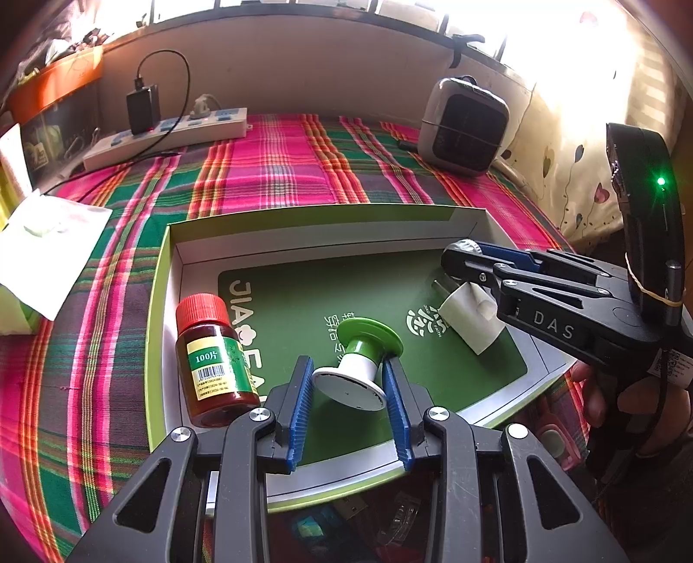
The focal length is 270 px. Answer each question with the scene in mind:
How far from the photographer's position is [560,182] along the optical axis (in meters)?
0.387

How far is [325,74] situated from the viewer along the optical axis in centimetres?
35.7

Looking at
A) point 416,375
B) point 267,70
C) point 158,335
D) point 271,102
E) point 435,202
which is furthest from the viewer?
point 271,102

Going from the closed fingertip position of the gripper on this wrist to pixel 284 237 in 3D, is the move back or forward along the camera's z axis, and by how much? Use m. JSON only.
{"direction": "forward", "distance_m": 0.033}

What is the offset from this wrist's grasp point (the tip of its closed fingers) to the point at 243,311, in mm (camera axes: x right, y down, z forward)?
(-57, -25, 12)

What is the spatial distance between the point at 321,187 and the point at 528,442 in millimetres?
240

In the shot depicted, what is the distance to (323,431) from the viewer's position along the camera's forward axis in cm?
11.3

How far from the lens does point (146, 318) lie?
12.7 cm

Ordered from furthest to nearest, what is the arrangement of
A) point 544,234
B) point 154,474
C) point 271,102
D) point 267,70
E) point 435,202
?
point 271,102, point 267,70, point 544,234, point 435,202, point 154,474

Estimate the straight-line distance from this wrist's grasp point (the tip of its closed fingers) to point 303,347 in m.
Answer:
0.024

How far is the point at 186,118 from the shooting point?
0.867 ft

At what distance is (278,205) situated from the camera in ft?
0.676

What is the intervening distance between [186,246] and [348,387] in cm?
12.6

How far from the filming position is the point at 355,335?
119mm

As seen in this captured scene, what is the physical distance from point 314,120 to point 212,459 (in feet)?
1.468

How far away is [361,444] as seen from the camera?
0.368 feet

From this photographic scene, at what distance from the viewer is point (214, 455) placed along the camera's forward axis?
62mm

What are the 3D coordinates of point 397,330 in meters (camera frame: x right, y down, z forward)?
(0.031, 0.021, 0.154)

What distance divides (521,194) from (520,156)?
19.6cm

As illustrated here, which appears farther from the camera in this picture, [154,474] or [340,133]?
[340,133]

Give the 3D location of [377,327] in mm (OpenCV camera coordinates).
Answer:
(13, 14, 114)

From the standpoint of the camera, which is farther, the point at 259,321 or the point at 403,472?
the point at 259,321

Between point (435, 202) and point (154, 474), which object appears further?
point (435, 202)

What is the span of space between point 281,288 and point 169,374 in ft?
0.269

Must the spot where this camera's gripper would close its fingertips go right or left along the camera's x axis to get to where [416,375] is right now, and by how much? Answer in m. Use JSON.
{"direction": "right", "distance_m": 0.039}

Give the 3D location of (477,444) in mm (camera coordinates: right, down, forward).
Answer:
(40, 45, 64)

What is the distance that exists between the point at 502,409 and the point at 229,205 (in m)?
0.247
